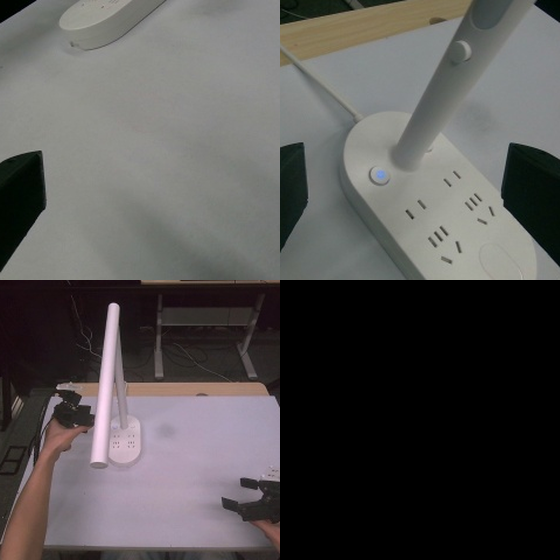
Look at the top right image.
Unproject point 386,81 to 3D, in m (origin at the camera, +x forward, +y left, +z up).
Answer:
(0.297, 0.040, 0.068)

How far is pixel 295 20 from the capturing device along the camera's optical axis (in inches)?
52.93

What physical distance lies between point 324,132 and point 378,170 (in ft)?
0.247

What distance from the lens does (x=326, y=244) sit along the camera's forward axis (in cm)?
18.1

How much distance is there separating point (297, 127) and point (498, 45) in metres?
0.183

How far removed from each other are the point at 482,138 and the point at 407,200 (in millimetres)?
144

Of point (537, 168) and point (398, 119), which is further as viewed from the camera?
point (398, 119)

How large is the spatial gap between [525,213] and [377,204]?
112 mm

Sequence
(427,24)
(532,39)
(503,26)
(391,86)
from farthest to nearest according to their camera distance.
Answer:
(532,39), (427,24), (391,86), (503,26)

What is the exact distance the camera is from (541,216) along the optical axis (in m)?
0.086

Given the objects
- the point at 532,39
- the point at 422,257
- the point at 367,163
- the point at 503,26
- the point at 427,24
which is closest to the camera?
the point at 503,26

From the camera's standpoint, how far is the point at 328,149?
0.222m

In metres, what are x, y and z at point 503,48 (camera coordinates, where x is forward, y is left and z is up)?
(0.426, -0.128, 0.144)

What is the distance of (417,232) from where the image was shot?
17.9cm

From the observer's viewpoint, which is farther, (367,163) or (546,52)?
(546,52)

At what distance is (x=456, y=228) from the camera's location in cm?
19.2

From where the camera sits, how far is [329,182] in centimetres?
20.6

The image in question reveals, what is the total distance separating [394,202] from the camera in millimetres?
185

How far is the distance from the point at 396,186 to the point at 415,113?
0.061 metres

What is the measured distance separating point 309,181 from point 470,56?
0.157 meters

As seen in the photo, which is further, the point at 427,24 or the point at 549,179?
the point at 427,24

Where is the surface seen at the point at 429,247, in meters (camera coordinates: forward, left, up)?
(0.177, -0.006, -0.074)

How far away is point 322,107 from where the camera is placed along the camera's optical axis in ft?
0.802
